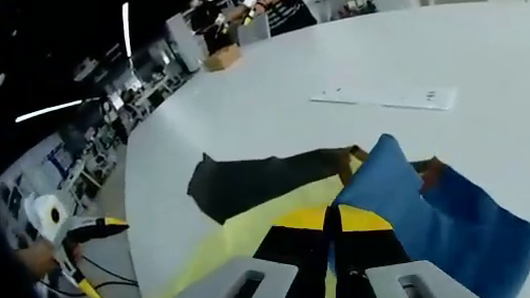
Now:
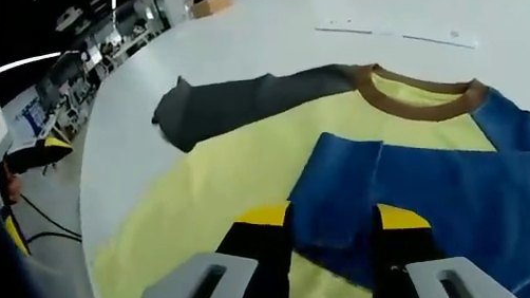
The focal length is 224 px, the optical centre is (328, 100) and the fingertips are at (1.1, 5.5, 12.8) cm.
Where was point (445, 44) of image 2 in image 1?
[420, 110]
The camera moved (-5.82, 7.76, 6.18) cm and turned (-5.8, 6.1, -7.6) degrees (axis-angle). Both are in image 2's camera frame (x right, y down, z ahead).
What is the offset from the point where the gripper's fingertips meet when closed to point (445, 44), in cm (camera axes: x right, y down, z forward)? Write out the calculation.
Match in image 1: (420, 110)
Lens distortion: too large to triangulate
Estimated depth ~ 28.2 cm
Right of the camera ~ 16.7 cm
Down from the camera ~ -7.9 cm
Offset = (right, down, depth) - fingertips = (16.7, -7.9, 28.2) - (1.1, 5.5, 12.8) = (15.6, -13.4, 15.4) cm
Between the fingers? no
